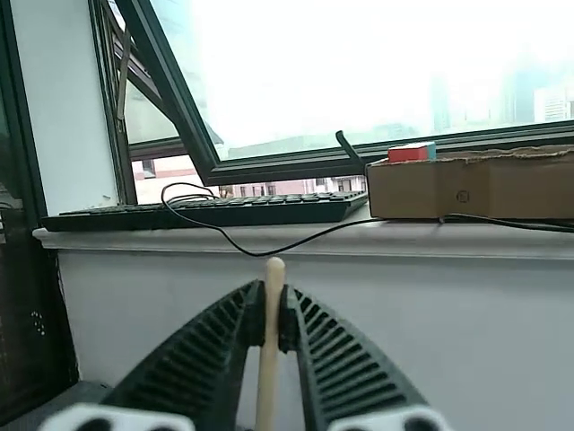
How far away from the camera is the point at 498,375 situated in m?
0.37

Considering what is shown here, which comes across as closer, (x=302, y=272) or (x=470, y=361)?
(x=470, y=361)

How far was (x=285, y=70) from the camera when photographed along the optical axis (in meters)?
0.71

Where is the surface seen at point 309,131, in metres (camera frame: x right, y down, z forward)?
(0.023, -0.154, 0.739)

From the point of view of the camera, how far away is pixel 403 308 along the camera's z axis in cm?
39.9

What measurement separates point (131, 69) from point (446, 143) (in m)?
0.61

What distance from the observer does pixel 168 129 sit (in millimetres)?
1019

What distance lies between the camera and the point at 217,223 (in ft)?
1.45

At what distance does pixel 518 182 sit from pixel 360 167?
393 mm

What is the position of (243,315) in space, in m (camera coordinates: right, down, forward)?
(-0.014, 0.027, 0.108)

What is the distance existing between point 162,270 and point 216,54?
425 millimetres

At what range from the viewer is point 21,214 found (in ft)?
1.91

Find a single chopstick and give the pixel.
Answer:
(274,268)

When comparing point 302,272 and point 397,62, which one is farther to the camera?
point 397,62

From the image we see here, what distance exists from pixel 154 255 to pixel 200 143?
0.35m

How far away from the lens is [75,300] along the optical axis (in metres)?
0.63

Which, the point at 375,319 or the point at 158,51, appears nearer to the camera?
the point at 375,319

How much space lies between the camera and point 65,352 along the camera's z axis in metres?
0.64
